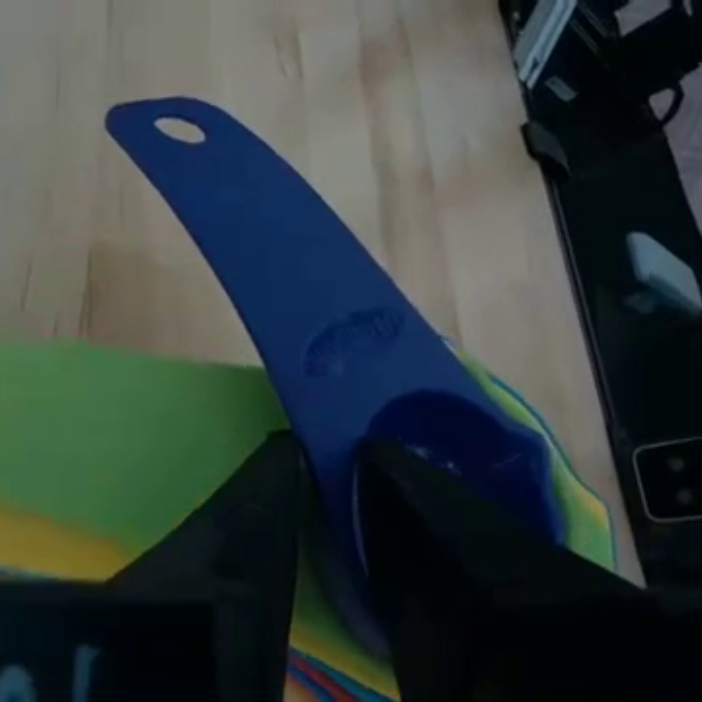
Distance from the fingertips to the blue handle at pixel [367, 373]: 1.7cm.
